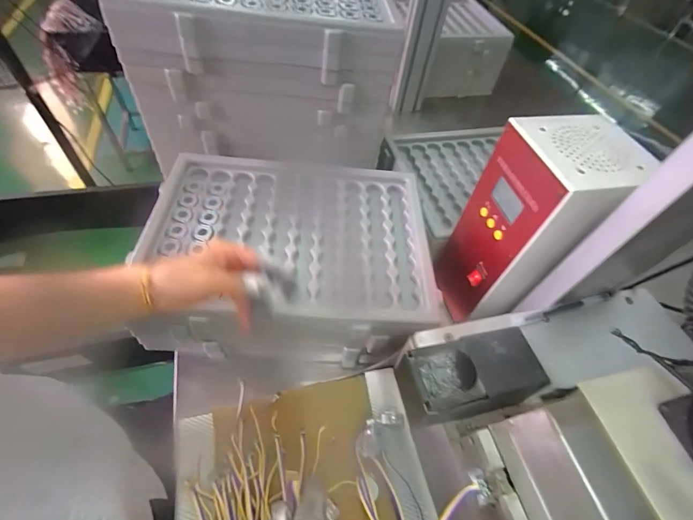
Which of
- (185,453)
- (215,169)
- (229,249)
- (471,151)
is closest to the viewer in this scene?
(229,249)

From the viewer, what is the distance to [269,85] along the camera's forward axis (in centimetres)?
52.1

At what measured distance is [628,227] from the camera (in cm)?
31.4

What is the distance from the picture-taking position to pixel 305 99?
54.7cm

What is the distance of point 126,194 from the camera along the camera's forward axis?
85.3 centimetres

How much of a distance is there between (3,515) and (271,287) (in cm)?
21.8

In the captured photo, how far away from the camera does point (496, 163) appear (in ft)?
1.347

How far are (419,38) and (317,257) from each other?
0.762 metres

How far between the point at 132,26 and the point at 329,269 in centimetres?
40.0

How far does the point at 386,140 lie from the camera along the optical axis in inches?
28.76

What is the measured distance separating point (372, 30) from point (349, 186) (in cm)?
22.3

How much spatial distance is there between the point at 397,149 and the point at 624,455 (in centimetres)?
64.2

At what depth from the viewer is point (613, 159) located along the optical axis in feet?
1.150

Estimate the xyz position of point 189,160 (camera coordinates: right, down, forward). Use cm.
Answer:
(-25.5, -16.2, 55.2)

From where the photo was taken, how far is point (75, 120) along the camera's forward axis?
158.8 cm

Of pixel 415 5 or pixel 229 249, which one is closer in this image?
pixel 229 249

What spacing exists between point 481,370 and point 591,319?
0.223 metres

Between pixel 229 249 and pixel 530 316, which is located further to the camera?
pixel 530 316

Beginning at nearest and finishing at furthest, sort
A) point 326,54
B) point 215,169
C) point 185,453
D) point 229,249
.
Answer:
point 229,249 → point 185,453 → point 326,54 → point 215,169

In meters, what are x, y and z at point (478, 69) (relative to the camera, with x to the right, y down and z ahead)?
(0.395, -0.568, 1.017)

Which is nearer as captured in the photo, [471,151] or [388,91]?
[388,91]

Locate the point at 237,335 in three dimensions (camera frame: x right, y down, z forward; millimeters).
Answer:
(-144, 100, 450)

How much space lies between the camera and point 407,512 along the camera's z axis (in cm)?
35.0
